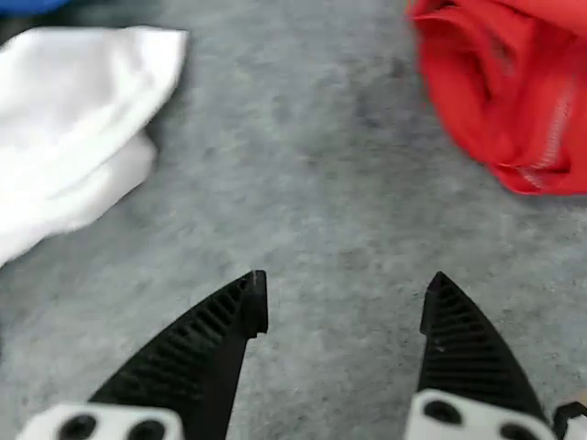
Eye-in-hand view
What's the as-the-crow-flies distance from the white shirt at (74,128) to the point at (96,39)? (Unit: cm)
4 centimetres
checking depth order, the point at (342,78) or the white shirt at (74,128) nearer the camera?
The white shirt at (74,128)
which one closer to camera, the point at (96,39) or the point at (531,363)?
The point at (96,39)
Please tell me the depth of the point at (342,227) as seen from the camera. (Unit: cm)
22 centimetres
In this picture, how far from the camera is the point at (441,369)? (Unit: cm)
9 centimetres
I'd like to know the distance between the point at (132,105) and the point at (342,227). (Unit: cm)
12 centimetres
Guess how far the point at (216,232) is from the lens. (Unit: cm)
22 centimetres
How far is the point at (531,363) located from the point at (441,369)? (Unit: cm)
18 centimetres
